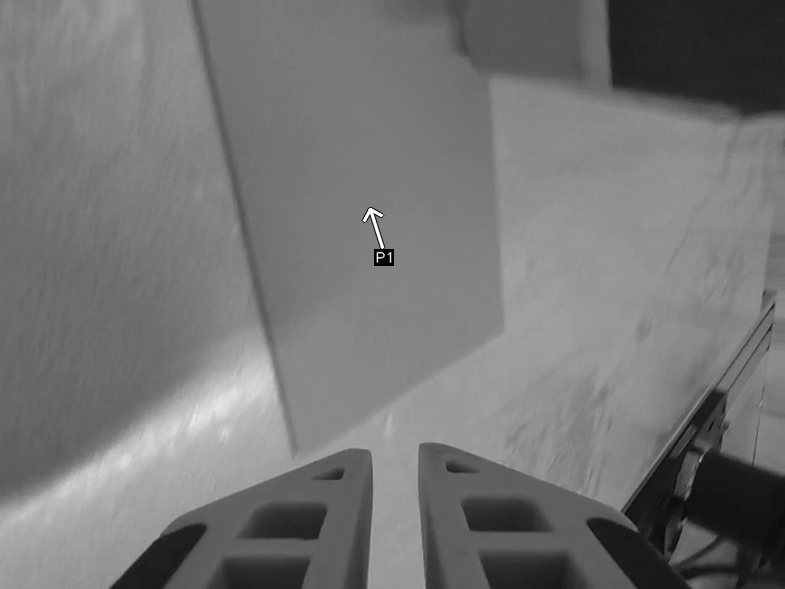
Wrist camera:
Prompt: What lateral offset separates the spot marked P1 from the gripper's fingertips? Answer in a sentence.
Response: The side-to-side move that centers the gripper on the spot marked P1 is 0.6 cm left.

